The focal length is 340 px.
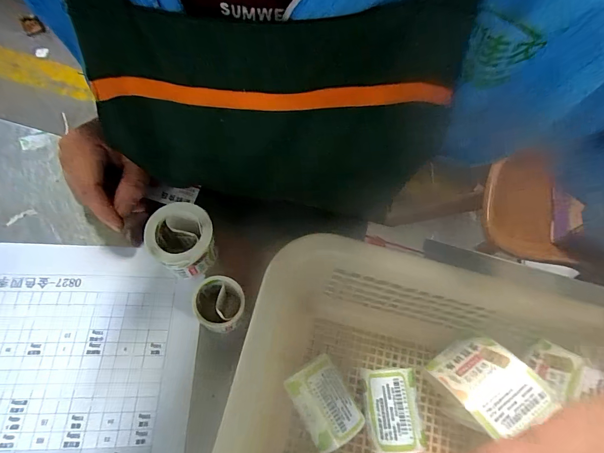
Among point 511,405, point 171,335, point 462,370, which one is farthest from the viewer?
point 171,335

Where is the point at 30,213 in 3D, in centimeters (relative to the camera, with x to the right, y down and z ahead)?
(-25.0, -1.2, 31.4)

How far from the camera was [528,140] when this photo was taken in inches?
8.91

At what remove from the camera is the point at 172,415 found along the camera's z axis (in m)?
0.262

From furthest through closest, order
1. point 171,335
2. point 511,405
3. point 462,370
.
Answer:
point 171,335, point 462,370, point 511,405

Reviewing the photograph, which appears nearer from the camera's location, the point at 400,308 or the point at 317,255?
the point at 317,255

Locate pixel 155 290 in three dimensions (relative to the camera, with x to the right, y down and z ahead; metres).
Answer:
(-0.127, 0.055, 0.296)

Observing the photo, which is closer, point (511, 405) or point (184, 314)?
point (511, 405)

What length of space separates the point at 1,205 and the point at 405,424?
0.389 metres

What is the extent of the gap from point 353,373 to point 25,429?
0.818 ft

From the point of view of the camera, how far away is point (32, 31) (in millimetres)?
1772

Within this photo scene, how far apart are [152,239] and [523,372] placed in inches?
11.23

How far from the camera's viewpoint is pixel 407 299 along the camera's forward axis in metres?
0.274

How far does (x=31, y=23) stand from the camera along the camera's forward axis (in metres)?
1.791

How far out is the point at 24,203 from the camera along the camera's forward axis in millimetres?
318

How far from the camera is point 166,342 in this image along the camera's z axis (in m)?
0.282

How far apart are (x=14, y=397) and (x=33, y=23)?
229.2 centimetres

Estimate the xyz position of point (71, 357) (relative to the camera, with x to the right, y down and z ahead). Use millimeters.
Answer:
(-180, 103, 267)

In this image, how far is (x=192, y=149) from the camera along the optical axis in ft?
0.955

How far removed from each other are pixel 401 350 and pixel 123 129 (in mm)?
289

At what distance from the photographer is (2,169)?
327mm

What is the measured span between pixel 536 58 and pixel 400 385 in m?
0.221

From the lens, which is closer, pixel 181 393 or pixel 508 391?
pixel 508 391
